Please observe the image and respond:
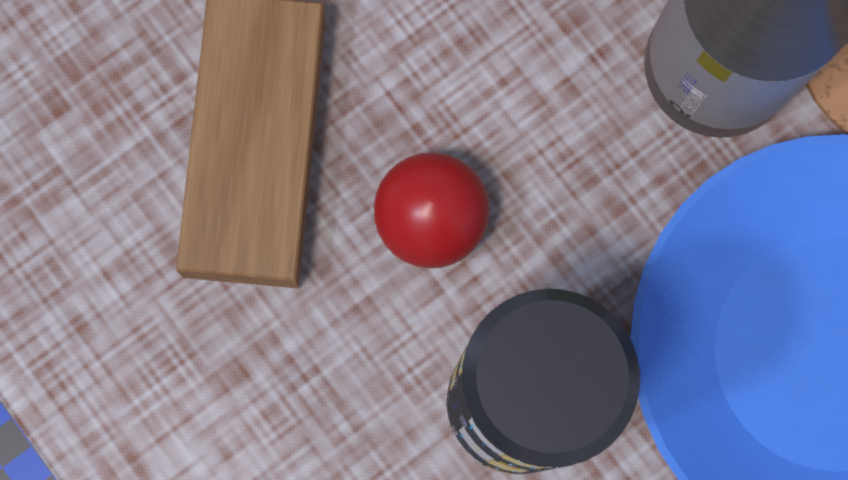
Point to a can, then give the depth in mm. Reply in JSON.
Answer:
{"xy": [543, 383], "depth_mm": 477}

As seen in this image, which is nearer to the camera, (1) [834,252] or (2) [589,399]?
(2) [589,399]

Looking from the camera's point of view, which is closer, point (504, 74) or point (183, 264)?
point (183, 264)

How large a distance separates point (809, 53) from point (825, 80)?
10.8 centimetres

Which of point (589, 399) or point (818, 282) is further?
point (818, 282)

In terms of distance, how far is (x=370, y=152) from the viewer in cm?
62.4

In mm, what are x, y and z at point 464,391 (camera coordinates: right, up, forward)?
(12, -45, 480)

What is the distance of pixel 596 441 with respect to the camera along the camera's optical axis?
0.475 metres

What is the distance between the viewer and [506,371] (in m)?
0.478

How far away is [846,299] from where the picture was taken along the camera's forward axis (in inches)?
24.21

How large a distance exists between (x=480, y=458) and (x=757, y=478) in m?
0.106

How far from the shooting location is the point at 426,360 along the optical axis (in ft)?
2.007

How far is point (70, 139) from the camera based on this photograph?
62.2cm

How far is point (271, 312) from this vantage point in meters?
0.613

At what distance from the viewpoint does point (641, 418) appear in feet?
2.002

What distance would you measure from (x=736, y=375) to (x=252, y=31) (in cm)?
22.2

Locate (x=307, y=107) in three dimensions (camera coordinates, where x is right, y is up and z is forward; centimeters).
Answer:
(-4.3, 4.9, 60.2)

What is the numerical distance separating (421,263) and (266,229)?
0.191 feet
